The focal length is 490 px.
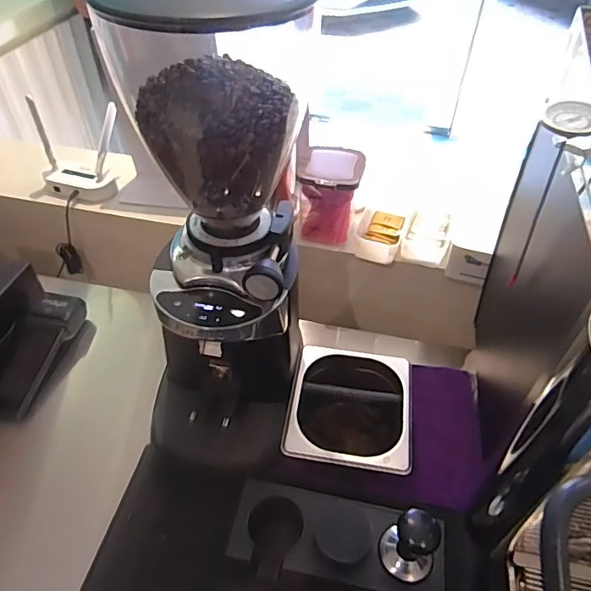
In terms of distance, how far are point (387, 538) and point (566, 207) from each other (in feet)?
1.311

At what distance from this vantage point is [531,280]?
0.544 m

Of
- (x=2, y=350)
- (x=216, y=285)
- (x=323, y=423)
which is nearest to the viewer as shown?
(x=216, y=285)

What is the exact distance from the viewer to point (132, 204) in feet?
3.252

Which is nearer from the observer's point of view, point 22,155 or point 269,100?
point 269,100

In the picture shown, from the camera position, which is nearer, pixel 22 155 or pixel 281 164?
pixel 281 164

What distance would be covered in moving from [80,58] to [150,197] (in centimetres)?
85.5

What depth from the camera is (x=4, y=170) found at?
1.243 meters

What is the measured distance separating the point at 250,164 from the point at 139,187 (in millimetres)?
583

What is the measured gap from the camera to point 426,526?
500 mm

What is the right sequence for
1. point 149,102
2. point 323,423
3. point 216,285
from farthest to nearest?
point 323,423 → point 216,285 → point 149,102

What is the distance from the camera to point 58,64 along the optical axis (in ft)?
4.820

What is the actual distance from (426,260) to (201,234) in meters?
0.414

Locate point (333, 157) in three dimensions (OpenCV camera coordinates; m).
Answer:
(0.064, -0.232, 0.821)

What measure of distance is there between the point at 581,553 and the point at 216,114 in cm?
55.0

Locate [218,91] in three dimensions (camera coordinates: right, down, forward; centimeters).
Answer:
(-7.5, -19.7, 46.8)

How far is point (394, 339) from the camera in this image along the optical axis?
40.09 inches

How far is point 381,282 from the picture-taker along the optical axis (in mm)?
900

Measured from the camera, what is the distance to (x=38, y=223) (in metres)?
1.077

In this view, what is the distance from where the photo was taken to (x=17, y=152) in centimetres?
129.8

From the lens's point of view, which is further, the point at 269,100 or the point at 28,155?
the point at 28,155

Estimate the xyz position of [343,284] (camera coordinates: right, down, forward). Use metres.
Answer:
(0.089, -0.020, 0.907)

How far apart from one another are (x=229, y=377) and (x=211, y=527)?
189mm
